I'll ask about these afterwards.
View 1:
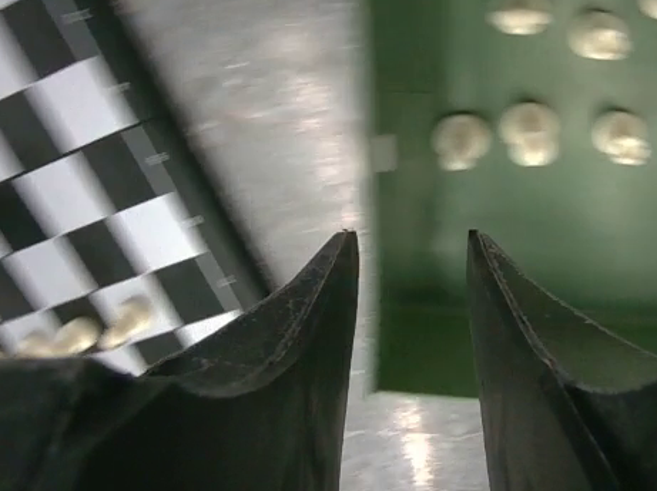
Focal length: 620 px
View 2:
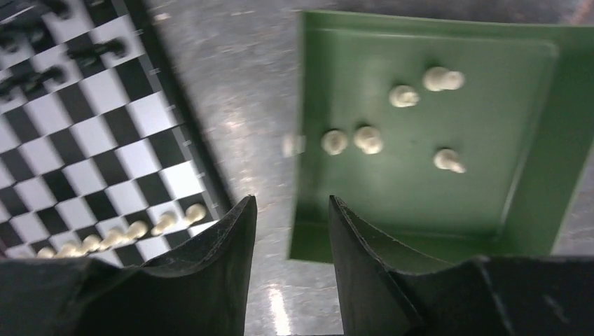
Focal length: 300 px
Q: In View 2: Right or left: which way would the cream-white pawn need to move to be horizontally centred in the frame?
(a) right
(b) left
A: (a)
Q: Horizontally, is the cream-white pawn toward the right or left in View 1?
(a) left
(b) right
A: (b)
